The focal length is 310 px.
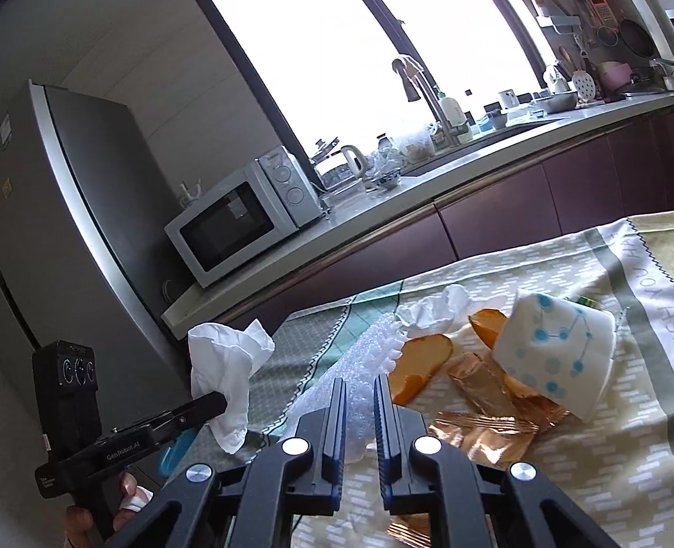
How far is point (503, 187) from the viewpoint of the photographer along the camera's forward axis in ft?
2.214

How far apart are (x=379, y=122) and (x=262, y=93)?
0.518m

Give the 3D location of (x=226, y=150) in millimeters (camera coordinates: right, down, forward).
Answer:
(-451, -509, 1144)

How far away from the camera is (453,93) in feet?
3.550

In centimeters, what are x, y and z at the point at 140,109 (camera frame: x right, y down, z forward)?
(-87.6, -75.6, 103.9)

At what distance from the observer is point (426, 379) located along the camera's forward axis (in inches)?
10.02

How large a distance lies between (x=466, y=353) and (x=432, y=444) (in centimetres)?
21.3

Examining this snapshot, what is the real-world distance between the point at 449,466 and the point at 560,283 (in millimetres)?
304

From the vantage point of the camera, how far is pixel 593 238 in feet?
0.950

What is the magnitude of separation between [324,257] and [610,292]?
586mm

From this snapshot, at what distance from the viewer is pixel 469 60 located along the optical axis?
1.166 m

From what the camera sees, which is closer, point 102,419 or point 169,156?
point 102,419

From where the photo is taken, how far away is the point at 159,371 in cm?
69.0

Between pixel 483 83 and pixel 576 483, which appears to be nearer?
pixel 576 483

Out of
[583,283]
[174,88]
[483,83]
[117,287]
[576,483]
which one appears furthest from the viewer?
[483,83]

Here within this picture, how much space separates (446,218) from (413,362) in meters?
0.517

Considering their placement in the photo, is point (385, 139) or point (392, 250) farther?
point (385, 139)

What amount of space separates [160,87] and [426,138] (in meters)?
1.153

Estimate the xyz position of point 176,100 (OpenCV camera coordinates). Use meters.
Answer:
(-0.691, -0.761, 1.055)

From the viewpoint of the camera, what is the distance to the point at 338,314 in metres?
0.484

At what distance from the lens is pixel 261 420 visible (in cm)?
33.6

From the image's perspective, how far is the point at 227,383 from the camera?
0.707ft

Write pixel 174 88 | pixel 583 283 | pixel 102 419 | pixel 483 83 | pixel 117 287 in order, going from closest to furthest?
pixel 583 283, pixel 117 287, pixel 102 419, pixel 174 88, pixel 483 83
